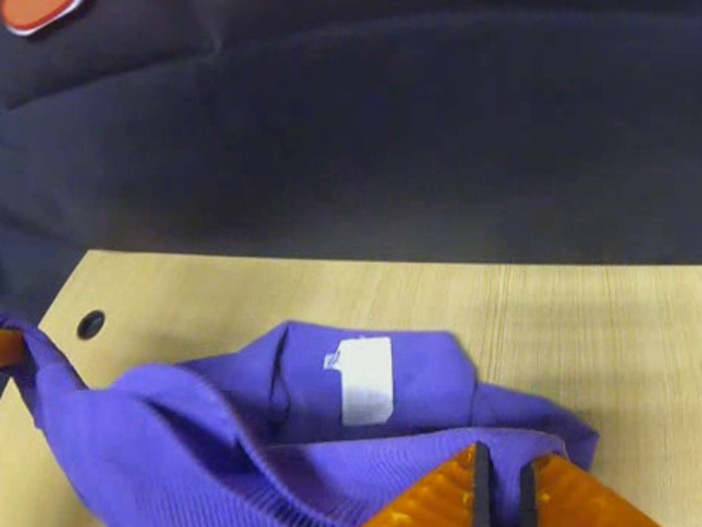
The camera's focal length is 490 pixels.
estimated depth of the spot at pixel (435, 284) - 18.9 inches
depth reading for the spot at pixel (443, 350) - 15.8 inches
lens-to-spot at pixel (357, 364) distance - 16.7 inches
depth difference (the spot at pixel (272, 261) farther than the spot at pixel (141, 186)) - 4.5 inches
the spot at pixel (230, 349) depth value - 19.7 inches
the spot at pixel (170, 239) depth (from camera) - 22.6 inches
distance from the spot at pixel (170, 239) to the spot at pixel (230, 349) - 7.1 inches
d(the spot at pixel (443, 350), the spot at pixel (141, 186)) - 13.7 inches
